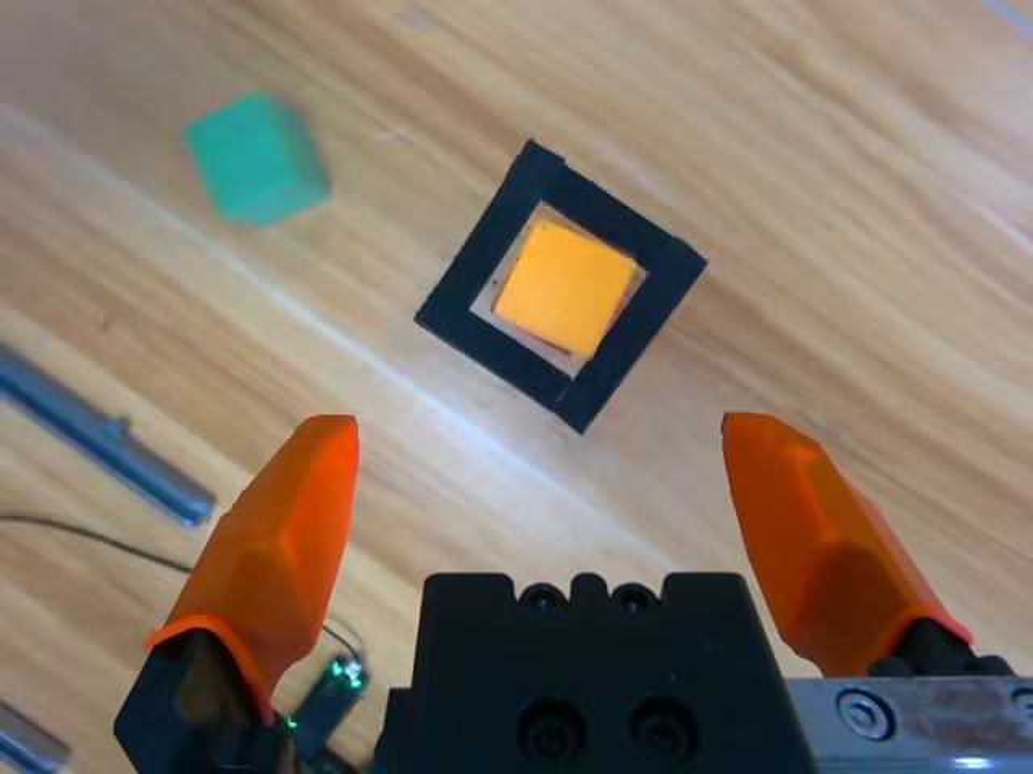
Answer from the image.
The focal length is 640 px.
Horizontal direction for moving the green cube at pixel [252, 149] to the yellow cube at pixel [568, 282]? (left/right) right
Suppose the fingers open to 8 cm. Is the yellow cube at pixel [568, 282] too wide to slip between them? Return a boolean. False
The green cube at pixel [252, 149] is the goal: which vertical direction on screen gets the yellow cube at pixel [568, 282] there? up
